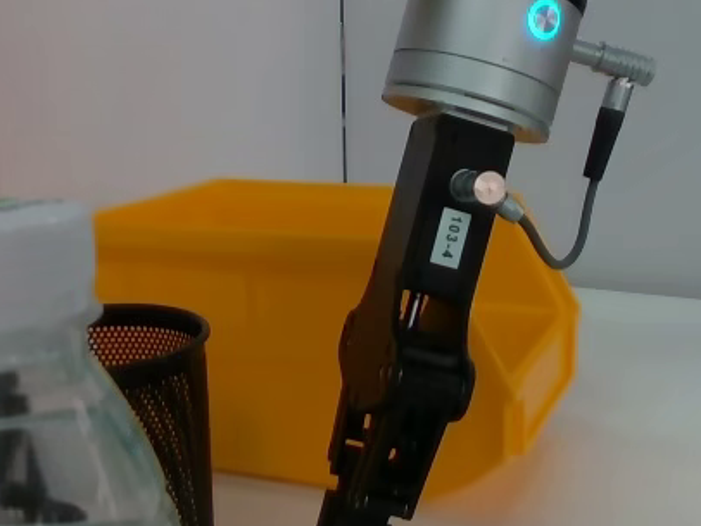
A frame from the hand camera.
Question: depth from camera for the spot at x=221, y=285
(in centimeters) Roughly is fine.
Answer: 47 centimeters

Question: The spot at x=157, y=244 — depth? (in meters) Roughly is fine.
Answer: 0.47 meters

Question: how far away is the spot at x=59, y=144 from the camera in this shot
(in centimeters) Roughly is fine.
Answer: 61 centimeters

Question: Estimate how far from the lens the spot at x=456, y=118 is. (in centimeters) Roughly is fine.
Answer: 30 centimeters

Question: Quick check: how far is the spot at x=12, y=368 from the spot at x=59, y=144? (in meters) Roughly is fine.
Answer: 0.46 meters

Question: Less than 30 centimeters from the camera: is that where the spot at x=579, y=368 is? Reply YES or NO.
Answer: NO

